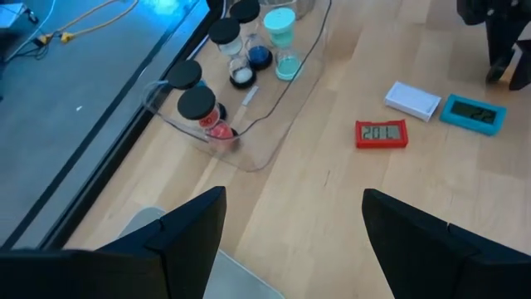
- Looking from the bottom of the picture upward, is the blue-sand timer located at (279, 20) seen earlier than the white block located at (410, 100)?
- No.
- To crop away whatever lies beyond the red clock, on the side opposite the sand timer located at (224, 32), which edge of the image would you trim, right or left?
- Right.
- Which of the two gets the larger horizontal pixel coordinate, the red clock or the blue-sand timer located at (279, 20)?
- The red clock.
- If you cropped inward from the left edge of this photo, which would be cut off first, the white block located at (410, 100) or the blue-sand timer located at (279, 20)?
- The blue-sand timer.
